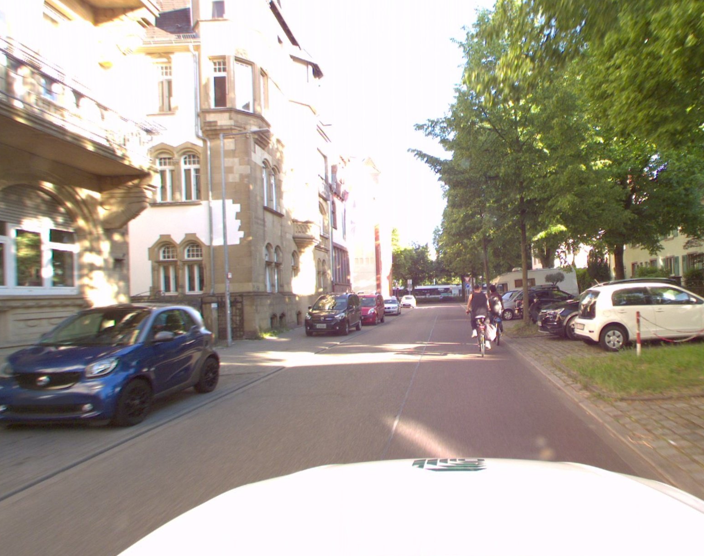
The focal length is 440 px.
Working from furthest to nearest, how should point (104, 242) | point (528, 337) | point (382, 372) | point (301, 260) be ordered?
point (301, 260)
point (528, 337)
point (104, 242)
point (382, 372)

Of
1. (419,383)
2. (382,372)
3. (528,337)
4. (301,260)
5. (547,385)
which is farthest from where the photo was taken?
(301,260)

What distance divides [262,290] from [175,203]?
4.60 m

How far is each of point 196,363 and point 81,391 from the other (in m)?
1.82

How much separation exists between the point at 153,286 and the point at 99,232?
8796 mm

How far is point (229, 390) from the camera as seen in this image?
8.33 m

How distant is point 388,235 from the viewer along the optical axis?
59.8 m

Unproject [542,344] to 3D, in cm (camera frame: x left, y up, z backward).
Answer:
(-512, -176, -1110)

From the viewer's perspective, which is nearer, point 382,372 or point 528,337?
point 382,372

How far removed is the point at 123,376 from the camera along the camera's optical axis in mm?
6265

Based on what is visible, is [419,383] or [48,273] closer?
[419,383]

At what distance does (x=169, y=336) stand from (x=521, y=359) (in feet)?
22.4

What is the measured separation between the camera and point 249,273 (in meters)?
18.5

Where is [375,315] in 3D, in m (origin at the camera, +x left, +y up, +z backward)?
(-1.50, -2.10, -25.01)

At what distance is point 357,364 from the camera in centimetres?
1000

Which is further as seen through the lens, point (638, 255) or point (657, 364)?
point (638, 255)

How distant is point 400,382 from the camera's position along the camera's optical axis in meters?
7.42

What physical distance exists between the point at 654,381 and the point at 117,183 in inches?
444

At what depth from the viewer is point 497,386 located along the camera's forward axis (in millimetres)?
6801

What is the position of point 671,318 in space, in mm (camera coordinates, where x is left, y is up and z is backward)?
(-7123, -895, -8658)

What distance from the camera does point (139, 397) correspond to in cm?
650

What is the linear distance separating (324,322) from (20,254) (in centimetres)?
1003

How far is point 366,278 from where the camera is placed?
5394cm
